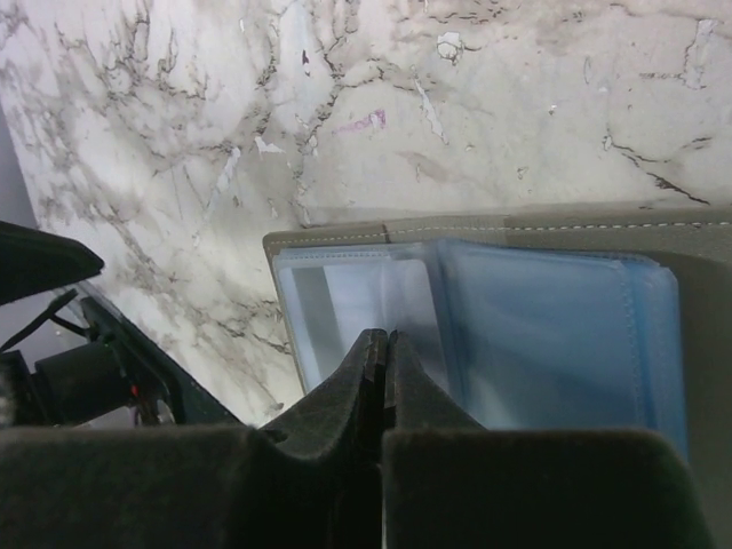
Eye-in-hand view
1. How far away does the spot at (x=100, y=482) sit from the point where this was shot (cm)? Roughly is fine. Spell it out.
Three centimetres.
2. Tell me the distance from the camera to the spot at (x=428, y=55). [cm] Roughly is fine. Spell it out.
Thirteen centimetres.
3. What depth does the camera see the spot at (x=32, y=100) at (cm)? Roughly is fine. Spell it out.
Forty-five centimetres.
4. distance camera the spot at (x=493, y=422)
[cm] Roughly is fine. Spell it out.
Fourteen centimetres.
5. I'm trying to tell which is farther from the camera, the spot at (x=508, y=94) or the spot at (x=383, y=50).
The spot at (x=383, y=50).
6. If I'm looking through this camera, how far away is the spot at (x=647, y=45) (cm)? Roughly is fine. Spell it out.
Nine centimetres.
